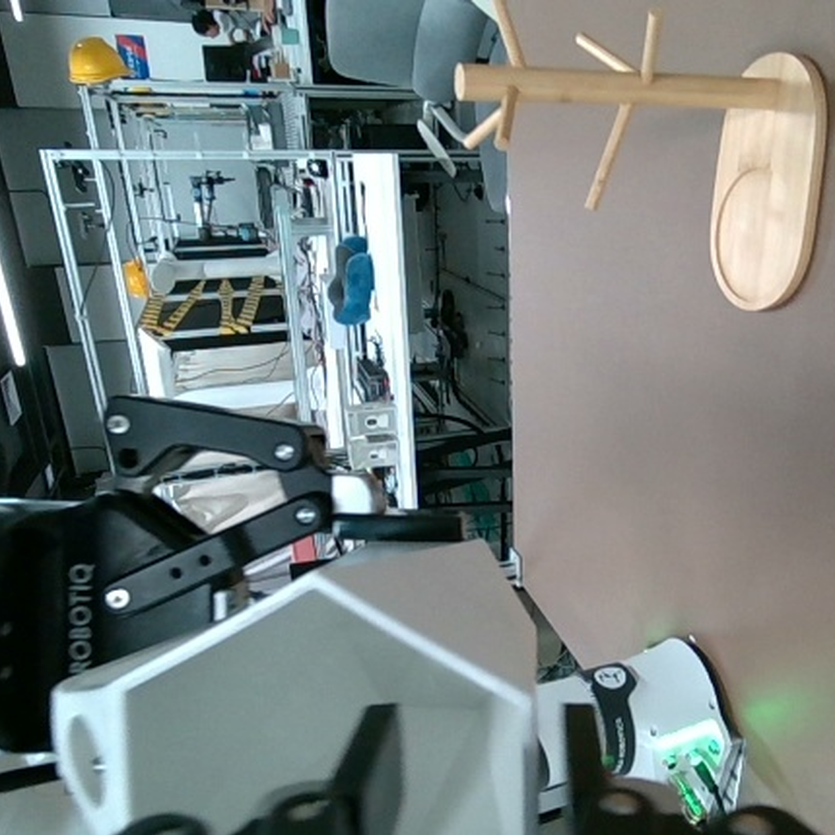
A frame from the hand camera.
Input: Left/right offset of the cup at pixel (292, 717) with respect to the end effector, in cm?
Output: 4.1 cm to the left.
